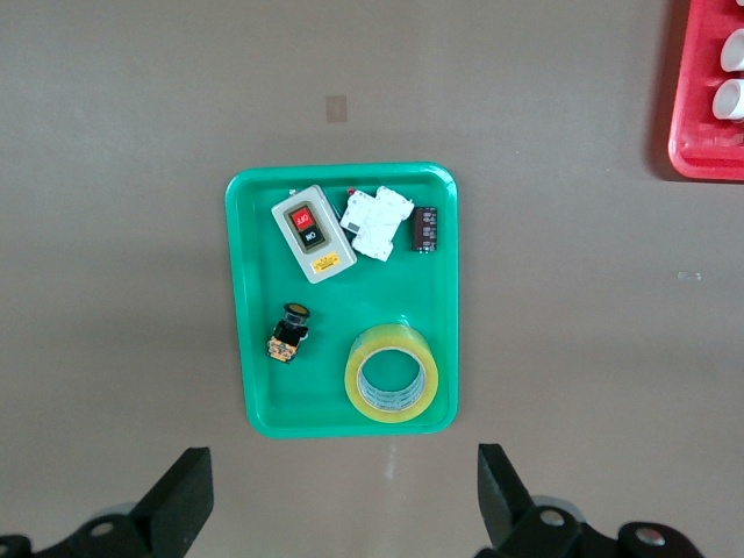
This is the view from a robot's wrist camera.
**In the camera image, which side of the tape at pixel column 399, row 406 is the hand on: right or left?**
left

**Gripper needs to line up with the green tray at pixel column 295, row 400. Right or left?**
left

